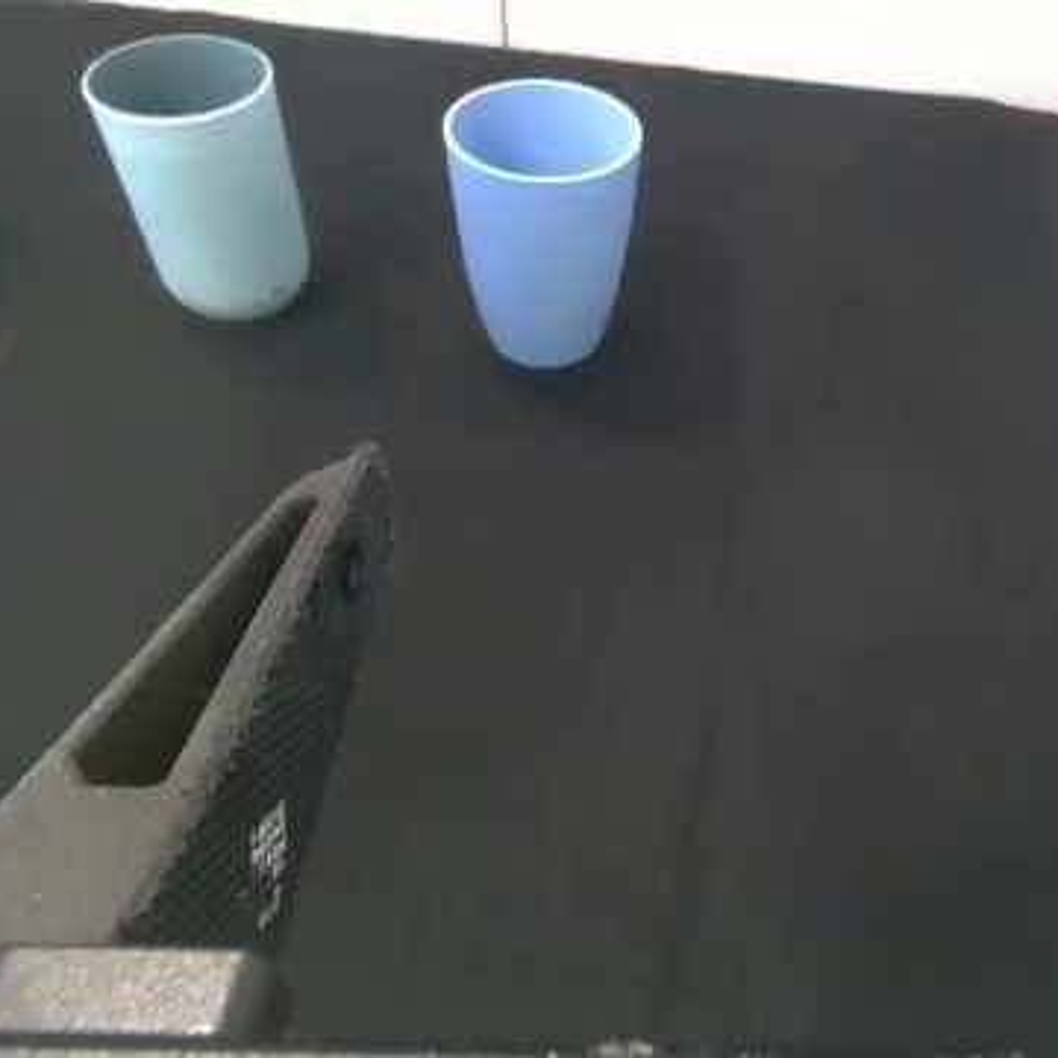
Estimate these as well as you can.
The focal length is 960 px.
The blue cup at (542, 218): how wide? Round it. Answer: 7 cm
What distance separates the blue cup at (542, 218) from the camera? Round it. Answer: 36 cm
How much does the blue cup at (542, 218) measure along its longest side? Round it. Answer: 12 cm
